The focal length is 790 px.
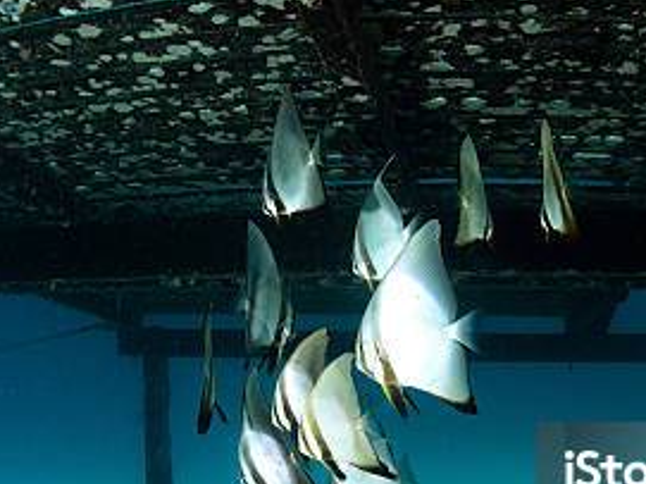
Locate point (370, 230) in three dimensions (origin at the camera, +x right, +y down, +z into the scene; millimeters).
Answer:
(174, -37, 2812)

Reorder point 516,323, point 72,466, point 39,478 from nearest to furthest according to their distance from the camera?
point 39,478, point 72,466, point 516,323

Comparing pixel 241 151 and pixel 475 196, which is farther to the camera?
pixel 241 151

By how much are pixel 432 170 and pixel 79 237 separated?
3.01 metres

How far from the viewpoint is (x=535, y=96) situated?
4.79 meters

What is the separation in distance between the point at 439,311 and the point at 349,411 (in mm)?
392

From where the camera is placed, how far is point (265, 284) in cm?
278

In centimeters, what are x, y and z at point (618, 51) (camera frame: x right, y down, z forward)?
(160, -102, 425)

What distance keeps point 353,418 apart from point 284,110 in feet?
3.79

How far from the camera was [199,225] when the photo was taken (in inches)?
259

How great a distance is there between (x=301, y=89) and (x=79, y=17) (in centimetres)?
126

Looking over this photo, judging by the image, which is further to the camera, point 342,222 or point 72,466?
point 72,466

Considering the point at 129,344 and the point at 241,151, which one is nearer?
the point at 241,151

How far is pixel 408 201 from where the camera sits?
622 cm

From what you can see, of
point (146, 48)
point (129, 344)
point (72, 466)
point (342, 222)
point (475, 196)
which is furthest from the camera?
point (72, 466)

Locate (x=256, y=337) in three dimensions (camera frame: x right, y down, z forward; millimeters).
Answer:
(-228, 337, 2767)

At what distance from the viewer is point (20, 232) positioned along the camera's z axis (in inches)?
282

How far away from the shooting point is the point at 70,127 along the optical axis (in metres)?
5.68

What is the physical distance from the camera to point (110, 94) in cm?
509

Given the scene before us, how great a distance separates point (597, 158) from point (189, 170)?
3.13 meters

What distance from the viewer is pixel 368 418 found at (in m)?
2.65

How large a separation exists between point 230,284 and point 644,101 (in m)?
3.55

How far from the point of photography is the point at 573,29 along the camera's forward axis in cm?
407
